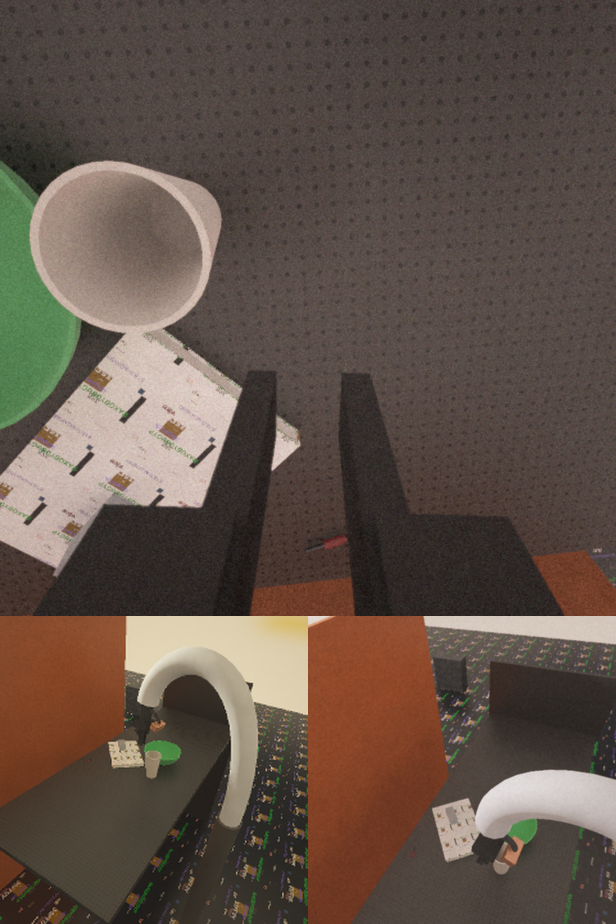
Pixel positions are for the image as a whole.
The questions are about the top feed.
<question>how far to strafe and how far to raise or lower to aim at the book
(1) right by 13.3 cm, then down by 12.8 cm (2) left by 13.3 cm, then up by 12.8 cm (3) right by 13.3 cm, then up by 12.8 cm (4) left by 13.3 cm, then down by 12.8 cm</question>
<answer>4</answer>
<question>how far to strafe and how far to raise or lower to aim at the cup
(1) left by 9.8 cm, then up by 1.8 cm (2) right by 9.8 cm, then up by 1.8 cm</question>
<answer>1</answer>
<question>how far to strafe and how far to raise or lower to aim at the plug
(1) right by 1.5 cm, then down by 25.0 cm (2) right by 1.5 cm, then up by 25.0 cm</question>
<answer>1</answer>
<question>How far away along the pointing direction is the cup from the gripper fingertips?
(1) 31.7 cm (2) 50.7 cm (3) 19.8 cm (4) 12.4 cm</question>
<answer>4</answer>
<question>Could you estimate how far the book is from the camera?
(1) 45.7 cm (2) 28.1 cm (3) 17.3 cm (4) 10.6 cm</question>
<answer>2</answer>
